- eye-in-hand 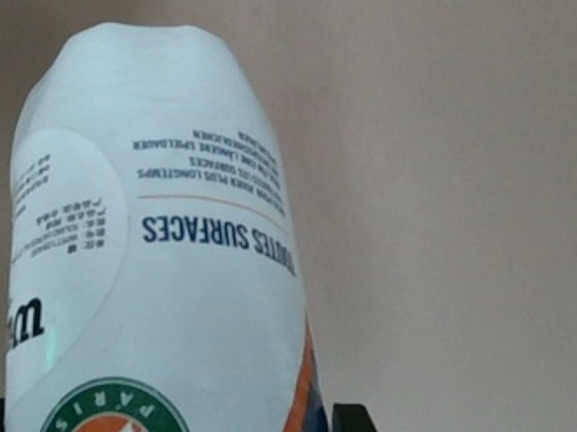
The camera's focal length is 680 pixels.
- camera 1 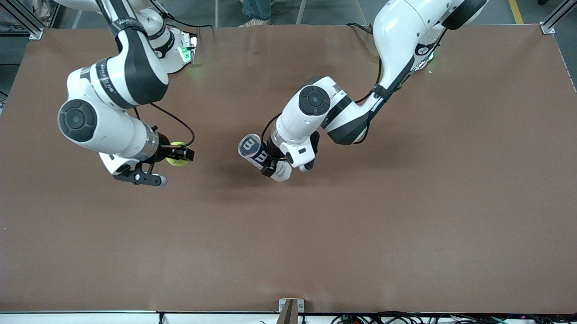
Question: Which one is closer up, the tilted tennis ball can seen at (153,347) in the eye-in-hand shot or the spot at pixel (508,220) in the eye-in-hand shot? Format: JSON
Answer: {"answer": "tilted tennis ball can seen at (153,347) in the eye-in-hand shot"}

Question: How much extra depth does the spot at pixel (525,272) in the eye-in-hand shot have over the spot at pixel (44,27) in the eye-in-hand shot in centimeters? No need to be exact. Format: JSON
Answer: {"answer_cm": 13}

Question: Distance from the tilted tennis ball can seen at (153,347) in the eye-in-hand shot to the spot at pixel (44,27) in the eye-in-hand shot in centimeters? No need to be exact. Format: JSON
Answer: {"answer_cm": 21}

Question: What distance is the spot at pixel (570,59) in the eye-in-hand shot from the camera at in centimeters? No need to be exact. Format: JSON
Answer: {"answer_cm": 34}

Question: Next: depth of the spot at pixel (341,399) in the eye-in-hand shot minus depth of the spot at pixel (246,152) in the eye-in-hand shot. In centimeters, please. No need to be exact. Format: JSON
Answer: {"answer_cm": 29}

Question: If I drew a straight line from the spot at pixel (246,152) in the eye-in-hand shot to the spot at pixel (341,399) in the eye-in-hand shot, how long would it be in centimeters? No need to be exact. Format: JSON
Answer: {"answer_cm": 32}

